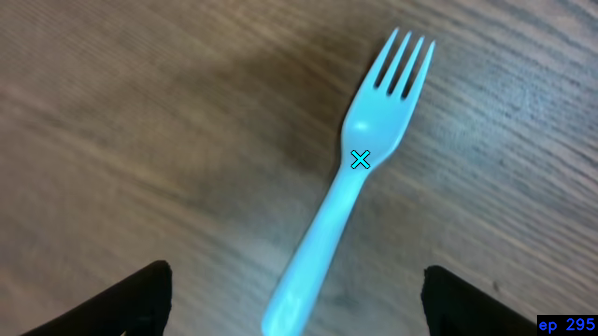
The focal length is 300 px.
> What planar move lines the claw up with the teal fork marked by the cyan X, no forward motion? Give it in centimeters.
Depth aside, aligning with the teal fork marked by the cyan X needs a move of 2.6 centimeters to the right and 1.9 centimeters up.
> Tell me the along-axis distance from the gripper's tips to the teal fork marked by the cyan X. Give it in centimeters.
The remaining forward travel before the fingers are even with the teal fork marked by the cyan X is 4.8 centimeters.
